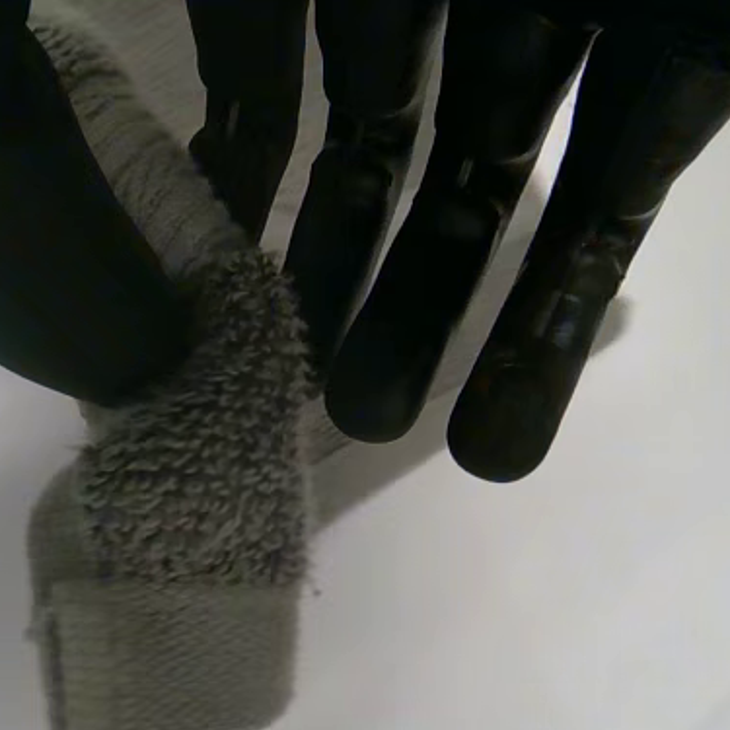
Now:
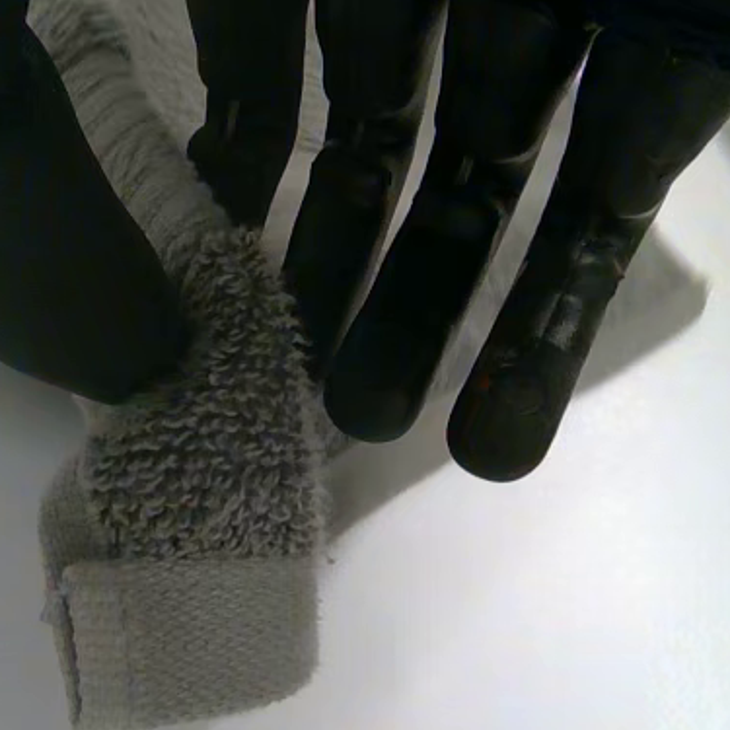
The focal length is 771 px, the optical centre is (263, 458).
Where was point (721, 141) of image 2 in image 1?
out of view
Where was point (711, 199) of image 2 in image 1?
out of view
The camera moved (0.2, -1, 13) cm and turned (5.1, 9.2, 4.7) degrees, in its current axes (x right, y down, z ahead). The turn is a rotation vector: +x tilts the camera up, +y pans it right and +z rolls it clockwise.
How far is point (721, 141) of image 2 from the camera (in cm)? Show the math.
Match in image 1: out of view, so can't triangulate
Depth ≈ 55.5 cm
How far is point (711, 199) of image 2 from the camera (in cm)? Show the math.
Match in image 1: out of view, so can't triangulate
Depth ≈ 51.0 cm
